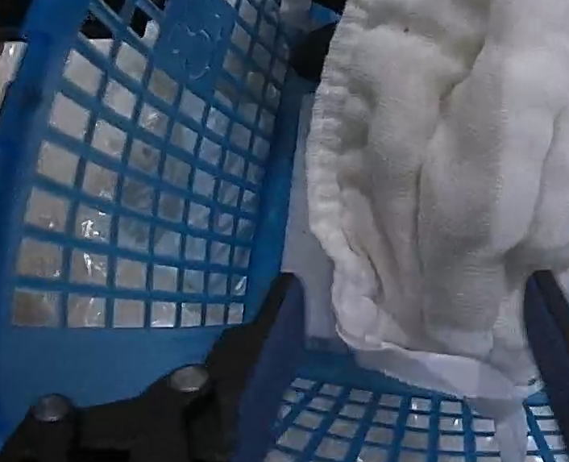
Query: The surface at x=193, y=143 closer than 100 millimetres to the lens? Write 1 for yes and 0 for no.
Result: 0
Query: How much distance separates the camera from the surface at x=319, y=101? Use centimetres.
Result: 13.8 centimetres
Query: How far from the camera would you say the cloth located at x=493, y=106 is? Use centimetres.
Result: 10.1 centimetres
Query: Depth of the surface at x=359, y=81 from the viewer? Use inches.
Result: 5.0 inches
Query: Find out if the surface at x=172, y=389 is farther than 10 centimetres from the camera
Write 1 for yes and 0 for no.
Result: 0
